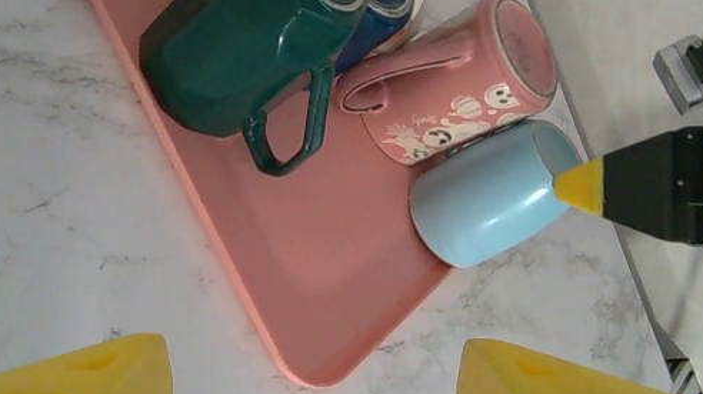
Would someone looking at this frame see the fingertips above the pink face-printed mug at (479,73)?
no
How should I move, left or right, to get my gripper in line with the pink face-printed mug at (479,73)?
right
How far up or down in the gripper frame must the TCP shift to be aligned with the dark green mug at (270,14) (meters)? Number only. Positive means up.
+0.02
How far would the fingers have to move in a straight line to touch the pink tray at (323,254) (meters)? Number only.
0.26
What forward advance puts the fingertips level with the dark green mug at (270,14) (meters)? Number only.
0.19
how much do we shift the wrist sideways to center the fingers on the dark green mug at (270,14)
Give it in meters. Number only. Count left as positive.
+0.02
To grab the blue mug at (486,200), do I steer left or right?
right
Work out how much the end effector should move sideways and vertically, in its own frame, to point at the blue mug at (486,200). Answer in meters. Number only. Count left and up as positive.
(-0.11, -0.12)
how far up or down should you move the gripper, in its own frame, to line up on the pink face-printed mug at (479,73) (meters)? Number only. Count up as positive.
-0.04
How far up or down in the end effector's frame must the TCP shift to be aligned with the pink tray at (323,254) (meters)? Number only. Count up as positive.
-0.14
